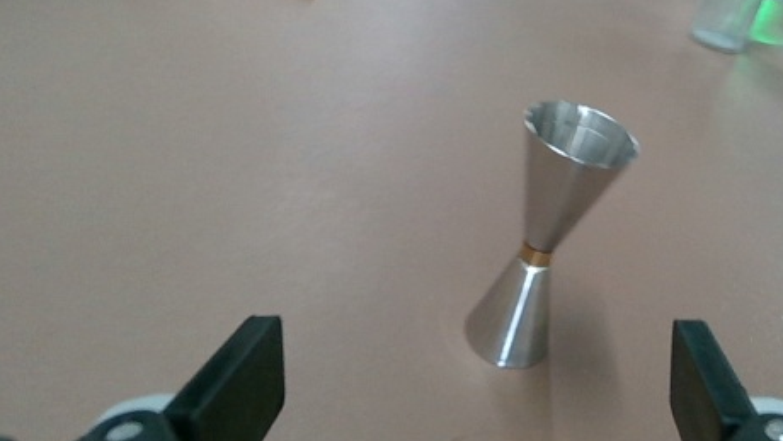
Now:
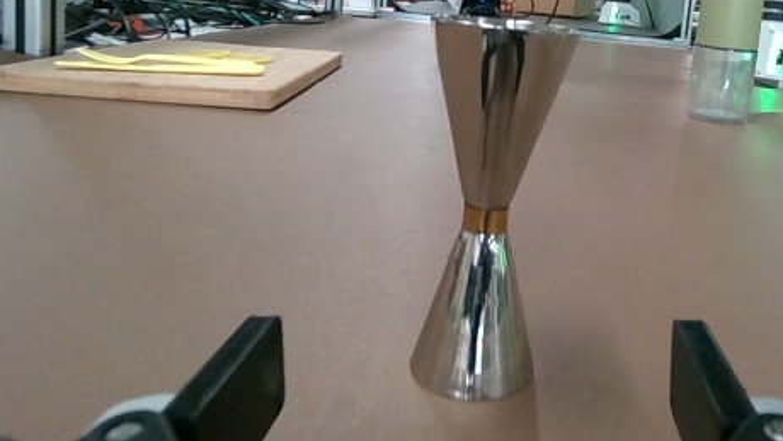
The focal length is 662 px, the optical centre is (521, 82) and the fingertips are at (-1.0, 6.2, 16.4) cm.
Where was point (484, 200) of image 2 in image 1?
[541, 246]
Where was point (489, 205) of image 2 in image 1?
[541, 248]
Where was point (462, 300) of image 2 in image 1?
[510, 302]
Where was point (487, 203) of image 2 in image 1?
[540, 246]
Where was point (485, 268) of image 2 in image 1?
[531, 285]
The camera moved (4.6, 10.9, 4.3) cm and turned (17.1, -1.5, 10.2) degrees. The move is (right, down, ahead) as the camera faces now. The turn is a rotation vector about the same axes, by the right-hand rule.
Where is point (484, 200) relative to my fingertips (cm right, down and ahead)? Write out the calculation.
Match in image 1: (541, 246)
Lens distortion: small
Corrected for the turn = (541, 246) rotated by (-17.1, 1.5, -10.2) degrees = (614, 470)
Disparity in y = 470 − 200 = 270 px
Pixels from centre = 470 − 82 = 388 px
Depth = (focal length × move down − pixels from centre × move ahead) ÷ disparity = (662 × 10.9 − 388 × 4.3) ÷ 270 = (7215.8 − 1668.4) ÷ 270 = 5547.4 ÷ 270 = 20.5 cm
Right of the camera = (x − centre x) × depth ÷ focal length = (484 − 521) × 20.5 ÷ 662 = -1.1 cm
Down from the camera = (y − centre y) × depth ÷ focal length = (200 − 82) × 20.5 ÷ 662 = 3.7 cm
Offset = (right, down, depth) − fingertips = (-1.1, 3.7, 20.5) − (-1.0, 6.2, 16.4) = (-0.1, -2.5, 4.1) cm
Is that point where the fingertips would close? no
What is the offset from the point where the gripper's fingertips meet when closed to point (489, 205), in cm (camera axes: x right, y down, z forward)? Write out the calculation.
Match in image 1: (541, 248)
Lens distortion: small
Corrected for the turn = (541, 248) rotated by (-17.1, 1.5, -10.2) degrees = (614, 473)
Disparity in y = 473 − 205 = 268 px
Pixels from centre = 473 − 82 = 391 px
Depth = (focal length × move down − pixels from centre × move ahead) ÷ disparity = (662 × 10.9 − 391 × 4.3) ÷ 268 = (7215.8 − 1681.3) ÷ 268 = 5534.5 ÷ 268 = 20.7 cm
Right of the camera = (x − centre x) × depth ÷ focal length = (489 − 521) × 20.7 ÷ 662 = -1.0 cm
Down from the camera = (y − centre y) × depth ÷ focal length = (205 − 82) × 20.7 ÷ 662 = 3.8 cm
Offset = (right, down, depth) − fingertips = (-1.0, 3.8, 20.7) − (-1.0, 6.2, 16.4) = (0.0, -2.4, 4.3) cm
Is that point where the fingertips would close? no
